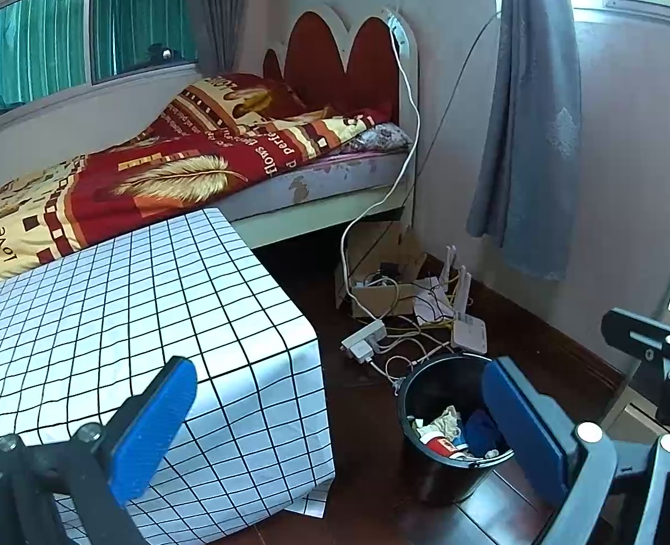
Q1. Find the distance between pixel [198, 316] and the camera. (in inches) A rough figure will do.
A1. 16 in

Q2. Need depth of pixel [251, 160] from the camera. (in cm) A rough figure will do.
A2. 84 cm

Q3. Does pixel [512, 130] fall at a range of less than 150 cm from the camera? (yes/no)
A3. yes

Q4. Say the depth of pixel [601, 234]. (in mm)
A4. 651 mm

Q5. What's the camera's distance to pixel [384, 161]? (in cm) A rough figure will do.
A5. 106 cm

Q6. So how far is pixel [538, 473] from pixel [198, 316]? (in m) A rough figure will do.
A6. 0.41 m

